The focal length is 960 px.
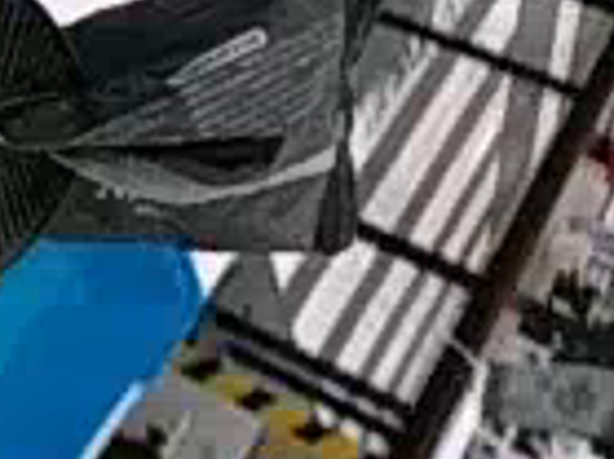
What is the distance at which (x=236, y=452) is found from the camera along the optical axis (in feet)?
8.261

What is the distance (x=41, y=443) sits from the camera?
693mm

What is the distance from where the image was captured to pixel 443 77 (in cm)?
430.2

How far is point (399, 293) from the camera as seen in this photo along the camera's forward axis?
544.4 cm

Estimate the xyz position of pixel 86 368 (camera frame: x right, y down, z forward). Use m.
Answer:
(-0.159, 0.099, 0.722)

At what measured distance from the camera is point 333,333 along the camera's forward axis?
470.3 cm

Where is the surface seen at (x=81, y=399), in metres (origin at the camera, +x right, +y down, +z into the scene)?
(-0.159, 0.119, 0.712)

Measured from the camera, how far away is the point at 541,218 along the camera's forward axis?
159.3cm

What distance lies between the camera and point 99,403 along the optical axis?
0.712m

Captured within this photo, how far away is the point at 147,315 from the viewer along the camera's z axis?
29.10 inches

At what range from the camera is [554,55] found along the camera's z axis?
6233 mm
